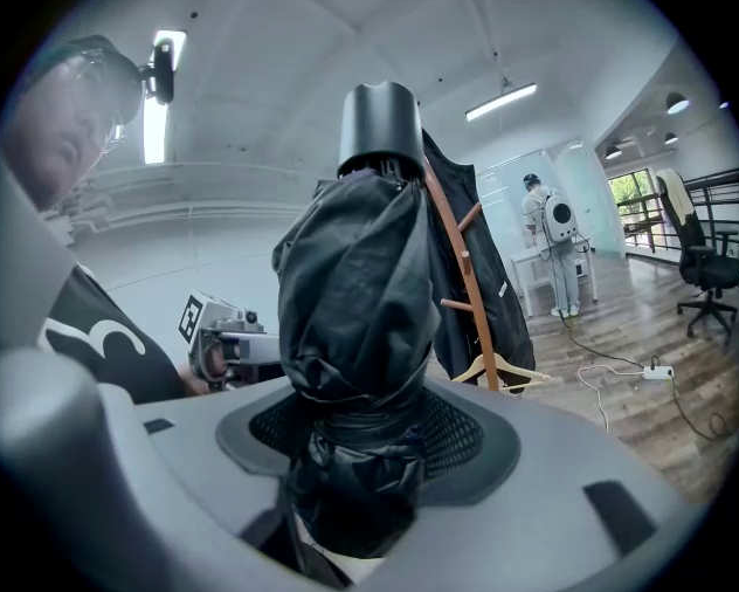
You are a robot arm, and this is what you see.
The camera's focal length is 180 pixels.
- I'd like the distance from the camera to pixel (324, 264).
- Approximately 0.067 m.
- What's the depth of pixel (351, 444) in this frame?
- Approximately 0.084 m.
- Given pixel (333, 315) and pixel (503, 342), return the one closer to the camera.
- Pixel (333, 315).
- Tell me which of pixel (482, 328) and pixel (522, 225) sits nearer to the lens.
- Pixel (482, 328).
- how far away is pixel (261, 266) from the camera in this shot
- Approximately 2.661 m.
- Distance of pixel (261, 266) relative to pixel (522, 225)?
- Approximately 4.734 m.
